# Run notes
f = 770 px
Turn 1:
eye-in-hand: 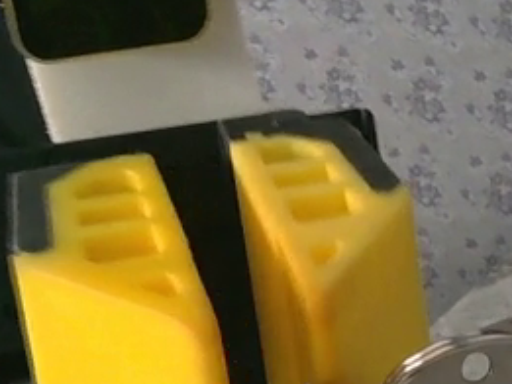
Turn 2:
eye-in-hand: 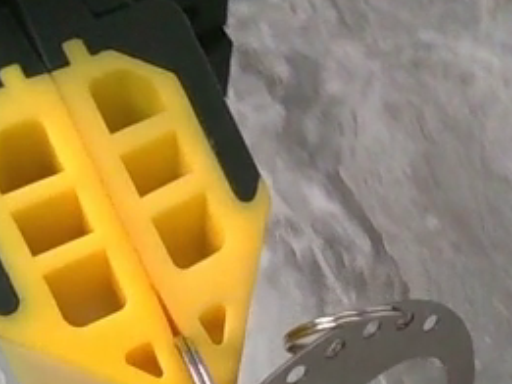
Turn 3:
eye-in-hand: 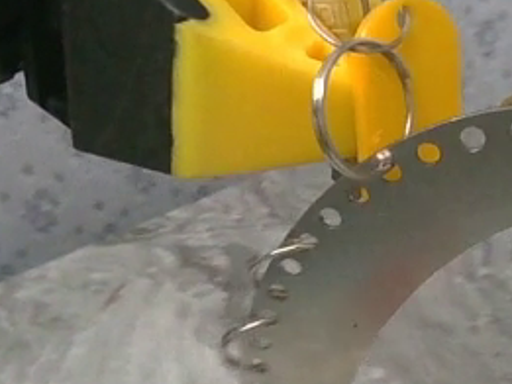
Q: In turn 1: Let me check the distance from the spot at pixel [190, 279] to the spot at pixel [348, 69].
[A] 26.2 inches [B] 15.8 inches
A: A
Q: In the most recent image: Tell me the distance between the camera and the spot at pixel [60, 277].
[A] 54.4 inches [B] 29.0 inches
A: B
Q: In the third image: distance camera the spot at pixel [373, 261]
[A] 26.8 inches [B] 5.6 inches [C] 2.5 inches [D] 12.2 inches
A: B
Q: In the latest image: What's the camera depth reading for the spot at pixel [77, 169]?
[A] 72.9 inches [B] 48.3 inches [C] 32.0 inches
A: C
